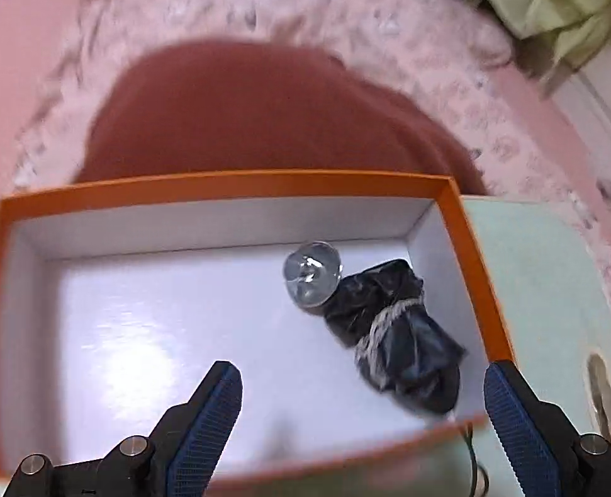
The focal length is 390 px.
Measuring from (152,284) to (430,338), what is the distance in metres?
0.15

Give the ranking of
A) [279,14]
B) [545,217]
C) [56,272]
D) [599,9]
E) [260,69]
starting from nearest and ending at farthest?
[56,272]
[260,69]
[545,217]
[279,14]
[599,9]

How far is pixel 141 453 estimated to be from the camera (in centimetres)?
6.9

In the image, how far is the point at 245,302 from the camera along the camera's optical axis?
0.704 feet

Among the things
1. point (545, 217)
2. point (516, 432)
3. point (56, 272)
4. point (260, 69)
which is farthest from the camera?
point (545, 217)

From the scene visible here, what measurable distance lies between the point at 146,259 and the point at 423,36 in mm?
593

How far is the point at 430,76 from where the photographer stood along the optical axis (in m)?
0.54

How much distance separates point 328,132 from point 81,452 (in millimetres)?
247

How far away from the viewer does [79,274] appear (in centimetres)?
20.1

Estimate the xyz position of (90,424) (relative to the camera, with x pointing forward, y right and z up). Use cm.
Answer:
(16.7, -11.7, -8.9)

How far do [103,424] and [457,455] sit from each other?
0.653 feet

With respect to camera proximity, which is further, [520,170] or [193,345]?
[520,170]

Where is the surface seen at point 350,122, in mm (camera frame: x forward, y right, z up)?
(262, 30, 89)

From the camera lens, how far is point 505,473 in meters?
0.19

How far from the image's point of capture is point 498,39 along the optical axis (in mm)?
783

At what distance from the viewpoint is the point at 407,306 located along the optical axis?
188 millimetres

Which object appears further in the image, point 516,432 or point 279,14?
point 279,14

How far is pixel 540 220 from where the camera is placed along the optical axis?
0.29 metres

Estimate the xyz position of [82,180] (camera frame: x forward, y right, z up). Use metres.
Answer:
(0.232, -0.154, 0.047)

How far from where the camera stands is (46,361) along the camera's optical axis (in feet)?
0.58

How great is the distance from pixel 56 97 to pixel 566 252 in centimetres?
58.3

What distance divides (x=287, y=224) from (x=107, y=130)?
153 millimetres

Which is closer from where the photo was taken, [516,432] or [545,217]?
[516,432]
